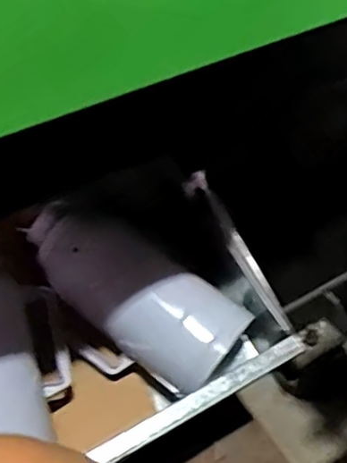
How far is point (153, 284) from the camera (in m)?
0.931
